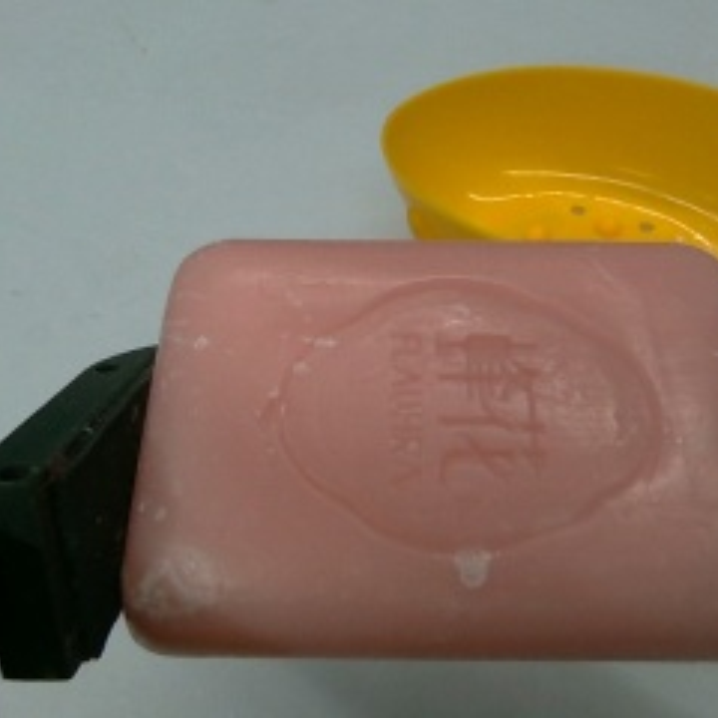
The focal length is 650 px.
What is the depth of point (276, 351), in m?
0.077
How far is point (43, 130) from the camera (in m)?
0.295
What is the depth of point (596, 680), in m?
0.152
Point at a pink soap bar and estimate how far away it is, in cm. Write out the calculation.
Pixel: (462, 465)
Endpoints: (466, 243), (466, 656)
Span in pixels = 656 - 243 = 413 px
Physical span ≈ 4.9 cm
Depth = focal length * physical span / span in pixels = 650 * 4.9 / 413 = 7.7 cm
